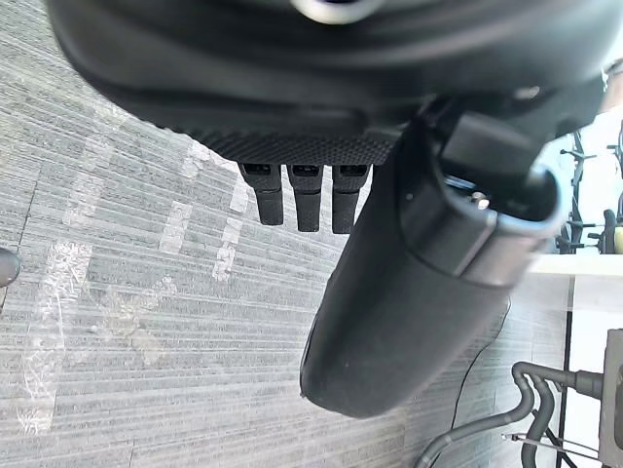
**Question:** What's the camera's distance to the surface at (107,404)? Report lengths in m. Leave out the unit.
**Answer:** 0.547

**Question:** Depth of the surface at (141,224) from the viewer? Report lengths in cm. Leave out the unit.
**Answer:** 58.7

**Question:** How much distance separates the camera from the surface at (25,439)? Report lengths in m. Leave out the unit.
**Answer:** 0.466

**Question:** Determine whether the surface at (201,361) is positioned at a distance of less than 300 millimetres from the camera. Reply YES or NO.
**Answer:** NO

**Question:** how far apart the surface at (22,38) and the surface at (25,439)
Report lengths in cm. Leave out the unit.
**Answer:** 66.3

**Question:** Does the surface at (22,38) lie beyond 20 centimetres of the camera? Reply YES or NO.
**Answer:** YES

